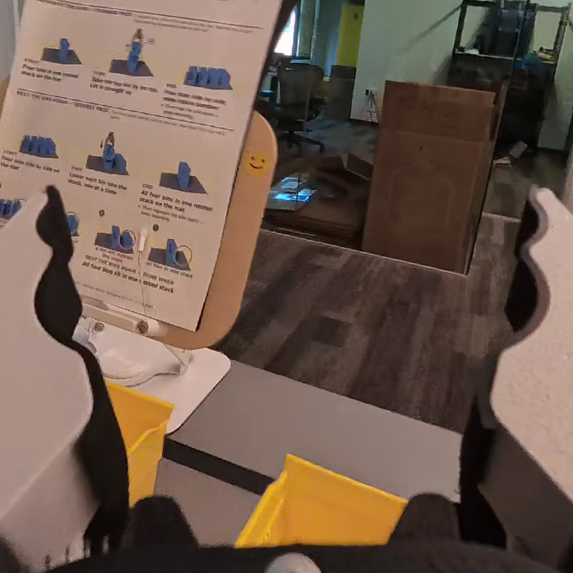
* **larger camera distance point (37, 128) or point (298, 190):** point (298, 190)
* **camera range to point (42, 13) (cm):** 54.1
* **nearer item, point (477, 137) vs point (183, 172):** point (183, 172)
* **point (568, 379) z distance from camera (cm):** 7.7
